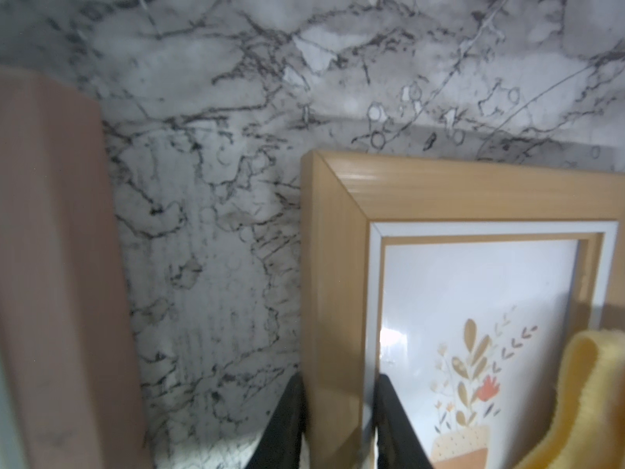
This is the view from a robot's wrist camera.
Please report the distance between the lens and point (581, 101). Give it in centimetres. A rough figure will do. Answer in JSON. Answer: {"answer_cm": 10}
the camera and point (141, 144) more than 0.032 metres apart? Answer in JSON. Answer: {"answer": true}
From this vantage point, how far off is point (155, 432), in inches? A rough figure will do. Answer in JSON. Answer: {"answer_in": 3}
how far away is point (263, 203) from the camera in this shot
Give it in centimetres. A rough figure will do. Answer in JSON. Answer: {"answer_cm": 8}
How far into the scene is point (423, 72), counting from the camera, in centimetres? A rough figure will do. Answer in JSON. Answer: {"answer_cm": 8}
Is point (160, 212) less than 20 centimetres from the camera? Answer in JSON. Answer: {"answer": true}
